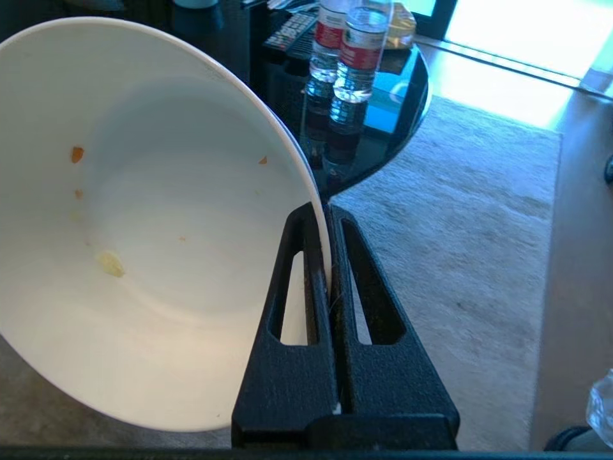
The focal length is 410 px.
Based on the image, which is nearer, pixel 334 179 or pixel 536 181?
pixel 334 179

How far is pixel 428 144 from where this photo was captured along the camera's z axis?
135.3 centimetres

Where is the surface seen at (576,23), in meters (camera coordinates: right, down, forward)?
(1.162, -0.887, 1.819)

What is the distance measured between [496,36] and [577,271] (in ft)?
4.378

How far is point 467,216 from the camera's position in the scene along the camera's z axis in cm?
115.8

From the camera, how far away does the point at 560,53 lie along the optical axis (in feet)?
6.183

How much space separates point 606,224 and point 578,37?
1080mm

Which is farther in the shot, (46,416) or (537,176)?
(537,176)

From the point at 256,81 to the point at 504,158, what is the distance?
96.5 centimetres

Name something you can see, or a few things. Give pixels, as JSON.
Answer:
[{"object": "dish", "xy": [121, 210]}]

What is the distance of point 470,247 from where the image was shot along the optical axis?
1083mm

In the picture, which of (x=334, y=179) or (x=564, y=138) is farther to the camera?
(x=564, y=138)

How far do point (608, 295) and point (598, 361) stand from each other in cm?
21.0

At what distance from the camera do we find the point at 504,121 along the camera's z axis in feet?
4.909

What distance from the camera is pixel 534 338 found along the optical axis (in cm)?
92.8

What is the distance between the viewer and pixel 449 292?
0.980 meters

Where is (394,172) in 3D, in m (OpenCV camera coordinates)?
(0.260, -0.169, 1.244)

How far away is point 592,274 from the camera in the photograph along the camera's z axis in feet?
3.538
